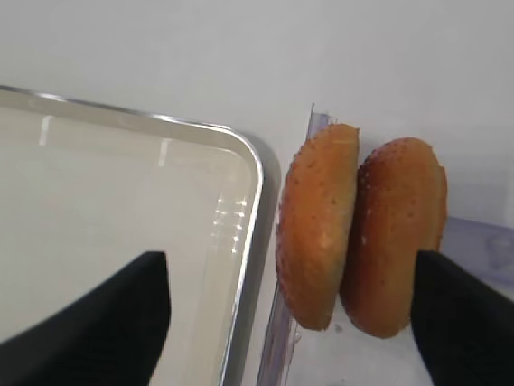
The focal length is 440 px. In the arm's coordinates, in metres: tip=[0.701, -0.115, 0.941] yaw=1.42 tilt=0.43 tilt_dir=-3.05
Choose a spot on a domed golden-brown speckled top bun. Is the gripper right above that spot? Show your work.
Domed golden-brown speckled top bun: pixel (318, 198)
Spot straight below the gripper: (301, 260)
Error right in the picture ≈ 0.006 m
Error up in the picture ≈ 0.023 m
Picture right, in the arm's axes = (cos(yaw), sin(yaw)) = (cos(1.42), sin(1.42)) = (0.150, 0.989)
Picture up, in the arm's axes = (-sin(yaw), cos(yaw)) = (-0.989, 0.150)
Move = error right × picture right + error up × picture up = 0.006 × (0.150, 0.989) + 0.023 × (-0.989, 0.150) = (-0.022, 0.009) m
Goal = tip + move = (0.701, -0.115) + (-0.022, 0.009) = (0.679, -0.106) m
Length of the move = √((-0.022)² + 0.009²) = 0.024 m
Lined up (within 0.02 m)? 0.024 ≥ 0.02, so no
